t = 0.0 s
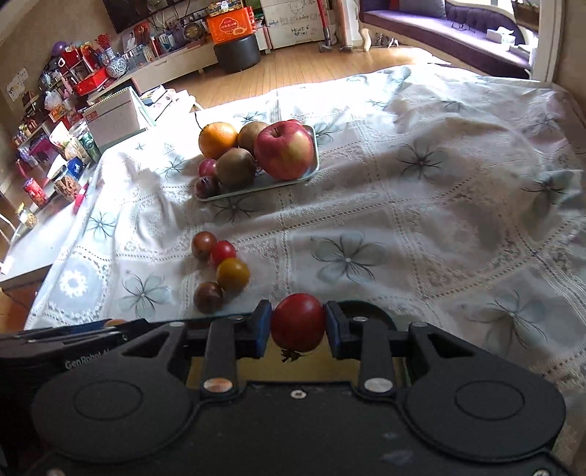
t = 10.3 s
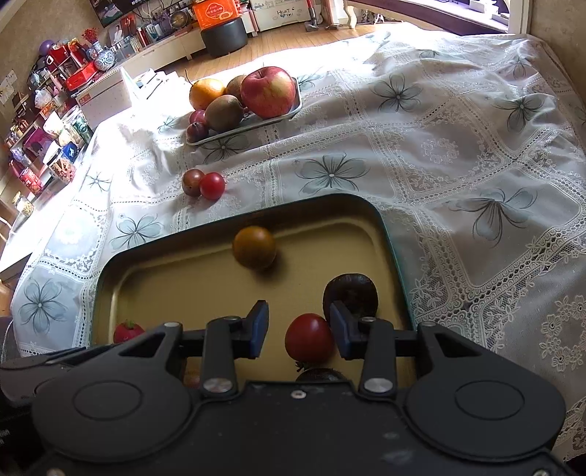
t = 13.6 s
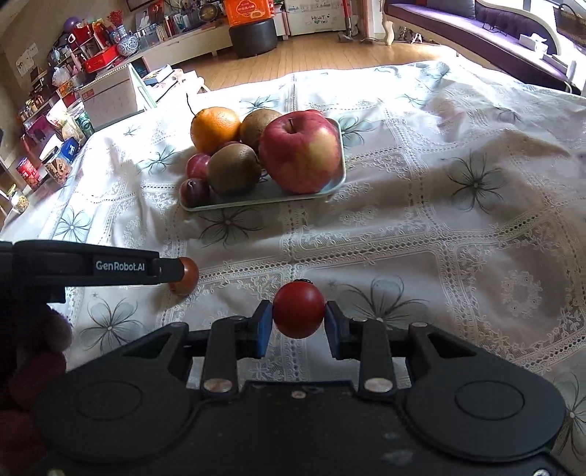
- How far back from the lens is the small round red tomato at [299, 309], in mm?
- approximately 128 mm
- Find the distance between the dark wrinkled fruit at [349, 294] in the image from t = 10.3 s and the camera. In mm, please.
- approximately 185 mm
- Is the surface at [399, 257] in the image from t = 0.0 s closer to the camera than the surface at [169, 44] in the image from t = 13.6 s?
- yes
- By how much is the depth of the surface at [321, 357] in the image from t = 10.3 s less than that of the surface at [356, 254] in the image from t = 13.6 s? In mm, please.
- 51 mm
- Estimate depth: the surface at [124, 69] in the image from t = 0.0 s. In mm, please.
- approximately 2187 mm
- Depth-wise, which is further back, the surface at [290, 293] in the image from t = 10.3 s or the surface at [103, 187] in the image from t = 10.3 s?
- the surface at [103, 187] in the image from t = 10.3 s
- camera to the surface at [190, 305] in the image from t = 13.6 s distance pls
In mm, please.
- approximately 244 mm
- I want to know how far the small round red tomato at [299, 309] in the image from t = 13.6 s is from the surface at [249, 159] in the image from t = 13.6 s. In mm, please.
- approximately 186 mm
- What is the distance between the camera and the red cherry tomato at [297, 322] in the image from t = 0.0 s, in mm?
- approximately 123 mm
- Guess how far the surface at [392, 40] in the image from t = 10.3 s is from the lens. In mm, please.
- approximately 453 mm
